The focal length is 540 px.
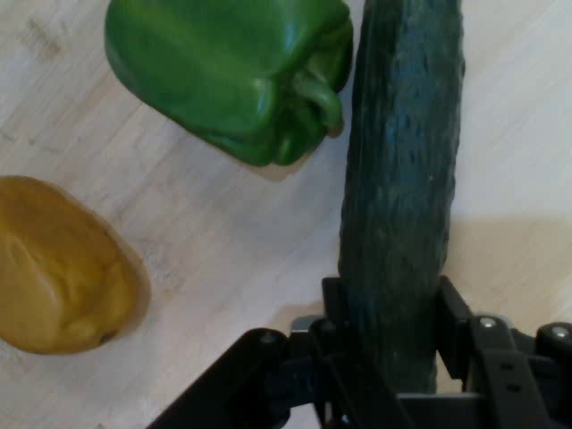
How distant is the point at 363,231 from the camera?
15.6cm

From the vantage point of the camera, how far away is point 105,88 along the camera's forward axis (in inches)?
10.17

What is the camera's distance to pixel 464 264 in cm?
22.3

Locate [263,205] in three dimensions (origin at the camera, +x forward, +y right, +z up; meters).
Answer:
(0.243, -0.011, 0.004)

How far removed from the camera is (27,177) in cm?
25.5

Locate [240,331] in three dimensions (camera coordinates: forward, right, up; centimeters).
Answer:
(24.9, -2.1, -5.4)

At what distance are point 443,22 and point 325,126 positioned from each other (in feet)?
0.257

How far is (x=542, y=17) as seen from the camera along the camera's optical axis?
20.9cm

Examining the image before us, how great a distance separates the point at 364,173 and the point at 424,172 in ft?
0.056

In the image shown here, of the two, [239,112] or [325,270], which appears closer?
[239,112]

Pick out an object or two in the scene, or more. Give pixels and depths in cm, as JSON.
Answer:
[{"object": "cucumber", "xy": [402, 179], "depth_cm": 15.1}, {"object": "yellow-brown potato", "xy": [58, 269], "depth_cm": 21.4}, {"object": "green bell pepper", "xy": [233, 75], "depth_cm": 17.5}]

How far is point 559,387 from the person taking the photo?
128 mm

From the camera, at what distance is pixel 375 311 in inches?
6.05

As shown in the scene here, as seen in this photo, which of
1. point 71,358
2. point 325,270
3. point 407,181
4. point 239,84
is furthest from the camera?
point 71,358

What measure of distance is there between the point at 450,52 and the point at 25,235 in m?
0.171

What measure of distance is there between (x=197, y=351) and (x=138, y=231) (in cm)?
6.3

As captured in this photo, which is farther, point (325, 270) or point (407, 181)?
point (325, 270)

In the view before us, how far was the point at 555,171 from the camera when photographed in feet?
0.695
